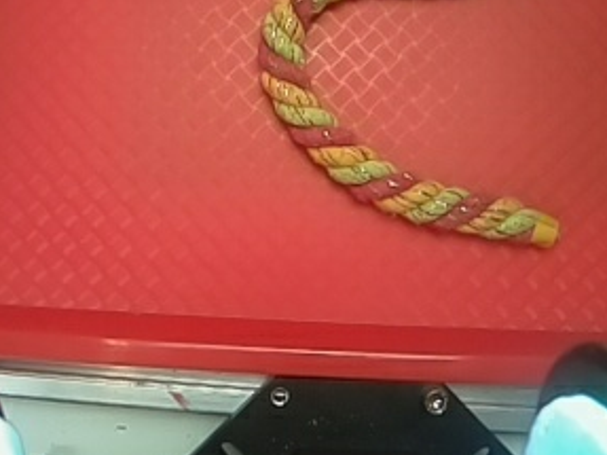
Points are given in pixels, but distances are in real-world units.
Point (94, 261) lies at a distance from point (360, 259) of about 11 cm.
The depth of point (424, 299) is 28 cm.
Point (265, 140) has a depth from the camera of 28 cm.
